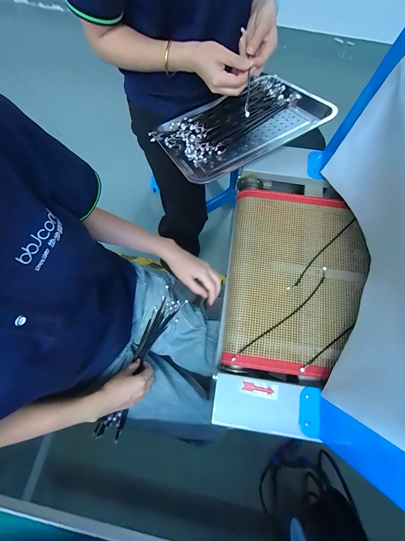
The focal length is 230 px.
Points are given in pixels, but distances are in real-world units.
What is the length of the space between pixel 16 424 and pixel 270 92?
895 millimetres

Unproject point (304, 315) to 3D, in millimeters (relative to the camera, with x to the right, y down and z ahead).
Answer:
(209, 93, 477)

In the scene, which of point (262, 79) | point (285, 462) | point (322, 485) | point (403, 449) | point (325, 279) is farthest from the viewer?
point (285, 462)

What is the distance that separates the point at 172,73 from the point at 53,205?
461mm

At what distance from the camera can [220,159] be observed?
570 millimetres

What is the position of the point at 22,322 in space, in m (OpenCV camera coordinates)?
(-0.190, 0.055, 0.247)

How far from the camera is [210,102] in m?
0.614

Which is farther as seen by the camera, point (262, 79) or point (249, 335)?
point (262, 79)

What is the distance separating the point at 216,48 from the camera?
46.4 cm

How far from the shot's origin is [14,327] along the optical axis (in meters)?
0.241

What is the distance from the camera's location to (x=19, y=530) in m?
0.274

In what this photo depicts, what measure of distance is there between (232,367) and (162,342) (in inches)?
7.59

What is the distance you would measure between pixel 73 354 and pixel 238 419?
0.301 m

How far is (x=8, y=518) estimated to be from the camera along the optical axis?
274mm

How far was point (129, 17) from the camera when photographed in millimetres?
485

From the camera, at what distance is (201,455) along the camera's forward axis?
97.1 cm

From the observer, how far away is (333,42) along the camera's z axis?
4.635 ft

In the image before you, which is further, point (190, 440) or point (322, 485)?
point (322, 485)

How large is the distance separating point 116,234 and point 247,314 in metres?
0.305

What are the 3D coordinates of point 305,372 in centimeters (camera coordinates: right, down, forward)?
(19.7, 19.3, 44.5)

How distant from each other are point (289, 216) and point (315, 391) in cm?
35.9

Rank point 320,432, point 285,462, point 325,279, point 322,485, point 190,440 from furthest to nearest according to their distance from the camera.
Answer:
1. point 285,462
2. point 322,485
3. point 190,440
4. point 325,279
5. point 320,432

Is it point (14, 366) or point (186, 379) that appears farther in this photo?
point (186, 379)
